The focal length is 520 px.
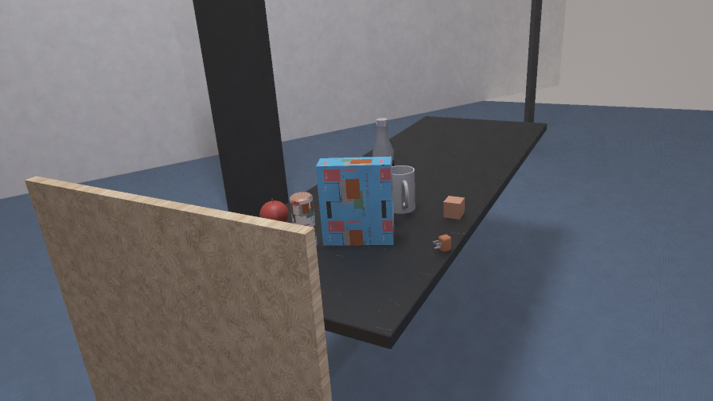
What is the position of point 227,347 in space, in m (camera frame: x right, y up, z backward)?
(-0.190, -0.216, -0.759)

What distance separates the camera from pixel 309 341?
2.188ft

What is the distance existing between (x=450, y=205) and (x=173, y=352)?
772mm

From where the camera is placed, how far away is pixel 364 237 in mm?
1228

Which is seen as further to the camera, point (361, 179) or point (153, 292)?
point (361, 179)

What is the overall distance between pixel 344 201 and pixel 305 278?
577mm

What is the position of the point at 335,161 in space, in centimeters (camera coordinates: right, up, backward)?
(-4.9, 9.1, -119.7)

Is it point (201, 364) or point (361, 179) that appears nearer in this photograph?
point (201, 364)

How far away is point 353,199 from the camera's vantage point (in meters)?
1.193

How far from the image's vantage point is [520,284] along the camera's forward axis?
2.179 metres

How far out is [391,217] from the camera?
1.201 meters

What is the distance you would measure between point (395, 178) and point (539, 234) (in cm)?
149.3

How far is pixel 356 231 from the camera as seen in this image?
1.224 metres

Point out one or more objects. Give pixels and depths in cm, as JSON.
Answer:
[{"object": "cube", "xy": [453, 207], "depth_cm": 133.4}, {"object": "mug", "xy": [403, 189], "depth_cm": 136.9}, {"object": "plug", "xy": [443, 243], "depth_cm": 116.9}, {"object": "box", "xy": [356, 200], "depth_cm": 119.4}]

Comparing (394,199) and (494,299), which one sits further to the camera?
(494,299)

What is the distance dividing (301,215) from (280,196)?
1.735m

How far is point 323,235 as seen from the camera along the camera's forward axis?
123.8cm

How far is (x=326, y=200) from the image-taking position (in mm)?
1201
